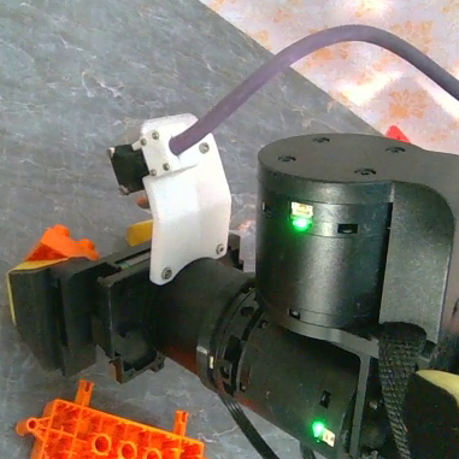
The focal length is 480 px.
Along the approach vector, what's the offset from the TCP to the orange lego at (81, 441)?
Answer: about 10.7 cm
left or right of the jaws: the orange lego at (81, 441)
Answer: left
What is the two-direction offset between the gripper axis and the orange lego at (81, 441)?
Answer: 4.7 cm to the left, then 14.4 cm down
